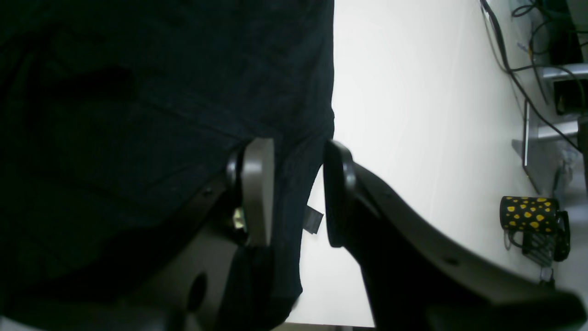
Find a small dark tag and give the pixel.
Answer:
(313,220)

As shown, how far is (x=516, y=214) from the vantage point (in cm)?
59.7
